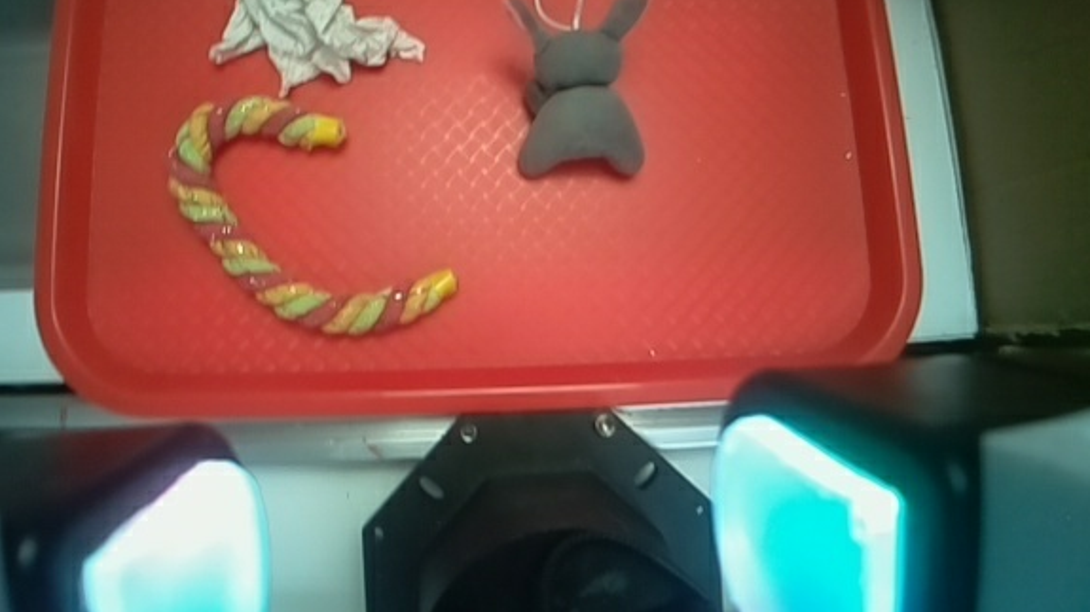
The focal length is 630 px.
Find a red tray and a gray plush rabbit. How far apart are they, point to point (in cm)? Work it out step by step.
Red tray: at (761, 247), depth ~ 30.1 cm
Gray plush rabbit: at (584, 120), depth ~ 27.2 cm
Gap across the image ~ 10.6 cm
Depth gap = 30.1 - 27.2 = 2.9 cm
Straight-line distance = sqrt(gap across the image**2 + depth gap**2) = sqrt(10.6**2 + 2.9**2) = 11.0 cm
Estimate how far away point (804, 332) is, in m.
0.30
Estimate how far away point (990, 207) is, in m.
0.30
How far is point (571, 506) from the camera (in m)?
0.23
